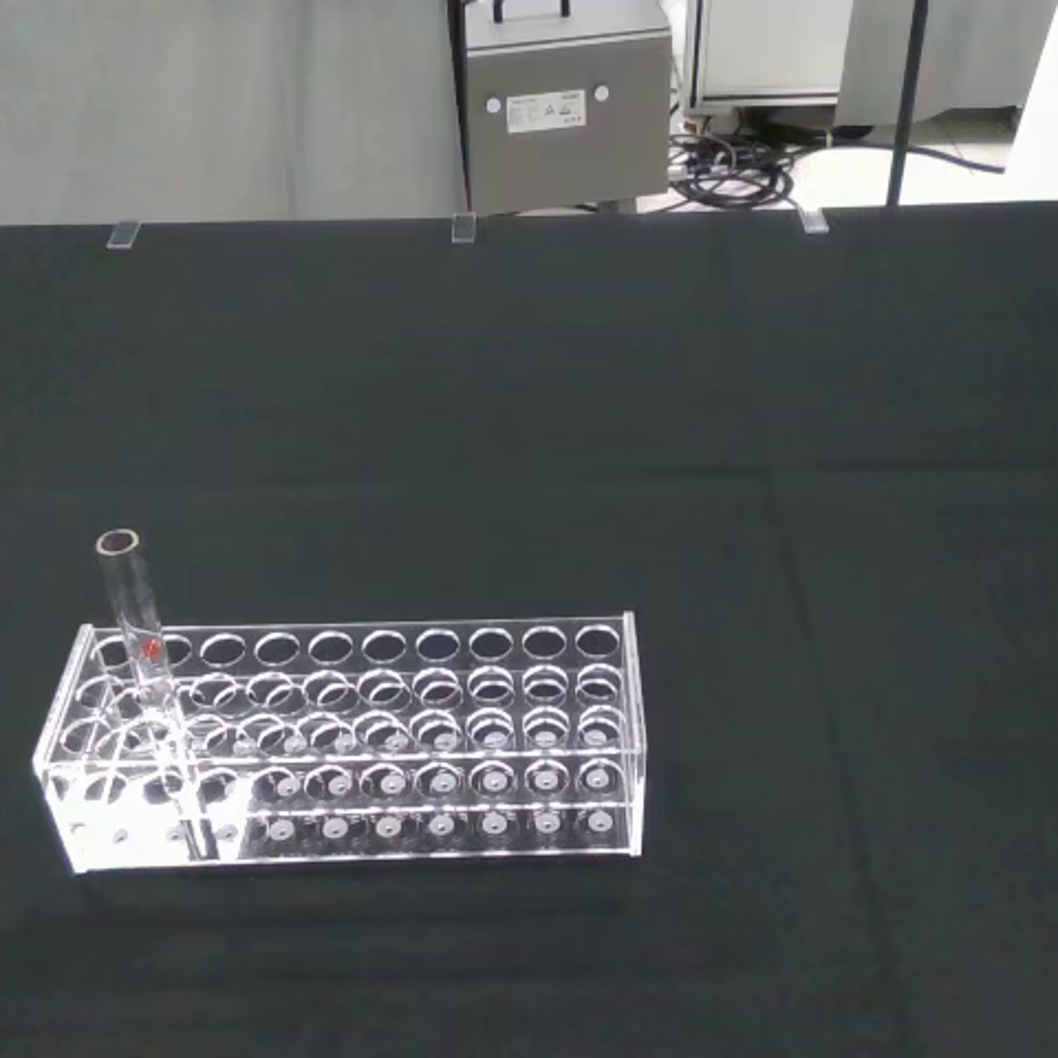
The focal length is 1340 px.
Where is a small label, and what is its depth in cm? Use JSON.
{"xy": [563, 109], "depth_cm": 209.6}
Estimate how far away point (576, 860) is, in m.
0.596
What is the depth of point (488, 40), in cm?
204.0
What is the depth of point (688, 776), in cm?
63.1
